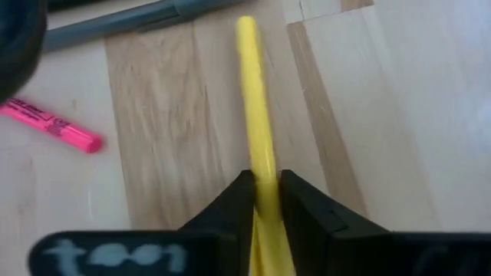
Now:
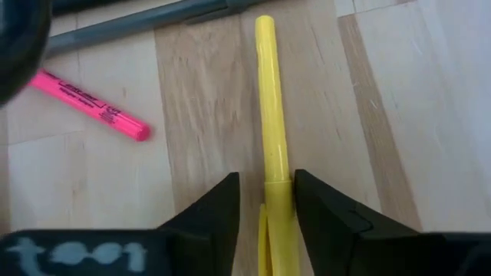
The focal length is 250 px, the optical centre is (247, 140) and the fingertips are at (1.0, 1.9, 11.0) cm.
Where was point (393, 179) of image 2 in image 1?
[344, 180]
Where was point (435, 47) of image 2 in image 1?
[378, 54]
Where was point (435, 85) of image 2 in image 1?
[379, 89]
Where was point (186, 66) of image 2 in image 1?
[139, 75]
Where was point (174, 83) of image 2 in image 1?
[126, 93]
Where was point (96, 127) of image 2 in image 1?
[42, 141]
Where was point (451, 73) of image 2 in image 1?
[393, 78]
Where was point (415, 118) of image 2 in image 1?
[362, 120]
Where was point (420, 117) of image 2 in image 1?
[367, 120]
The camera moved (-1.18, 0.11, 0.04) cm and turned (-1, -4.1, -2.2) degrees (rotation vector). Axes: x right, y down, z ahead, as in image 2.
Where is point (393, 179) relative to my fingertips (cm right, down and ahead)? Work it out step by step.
In image 1: (344, 180)
Lens distortion: small
Corrected for the turn = (344, 180) rotated by (1, 4.1, 2.2) degrees = (363, 181)
Disparity in x = 363 - 393 = -30 px
Pixels from centre = 363 - 247 = 116 px
Depth = (focal length · move right - pixels from centre · move ahead) / disparity = (250 · (-1.18) - 116 · 0.04) / (-30) = (-295 - 4.64) / (-30) = -299.64 / (-30) = 10.0 cm
Right of the camera = (x - centre x) · depth / focal length = (393 - 247) · 10.0 / 250 = 5.8 cm
Down from the camera = (y - centre y) · depth / focal length = (179 - 140) · 10.0 / 250 = 1.6 cm
Offset = (right, down, depth) - fingertips = (5.8, 1.6, 10.0) - (1.0, 1.9, 11.0) = (4.8, -0.3, -1.0) cm
Would the fingertips close on that exact spot? maybe
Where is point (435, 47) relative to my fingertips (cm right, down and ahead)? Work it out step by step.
In image 1: (378, 54)
Lens distortion: small
Corrected for the turn = (378, 54) rotated by (1, 4.1, 2.2) degrees = (406, 51)
Disparity in x = 406 - 435 = -29 px
Pixels from centre = 406 - 247 = 159 px
Depth = (focal length · move right - pixels from centre · move ahead) / disparity = (250 · (-1.18) - 159 · 0.04) / (-29) = (-295 - 6.36) / (-29) = -301.36 / (-29) = 10.4 cm
Right of the camera ≈ 8.0 cm
Down from the camera ≈ -3.9 cm
Offset = (right, down, depth) - fingertips = (8.0, -3.9, 10.4) - (1.0, 1.9, 11.0) = (7.0, -5.8, -0.6) cm
Would the fingertips close on that exact spot? no
